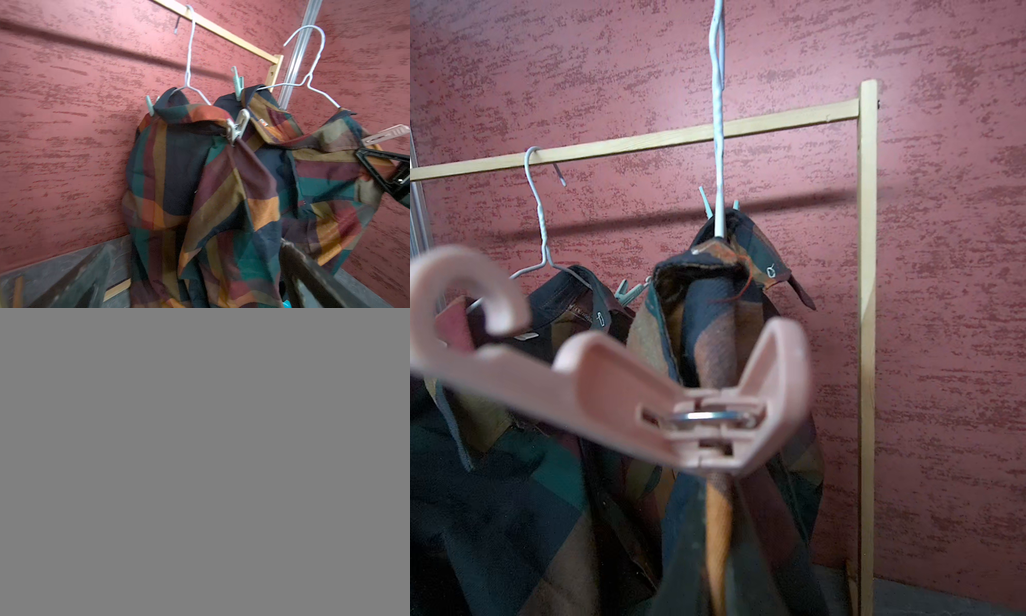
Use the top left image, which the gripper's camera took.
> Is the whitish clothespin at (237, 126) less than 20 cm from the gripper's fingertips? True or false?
True.
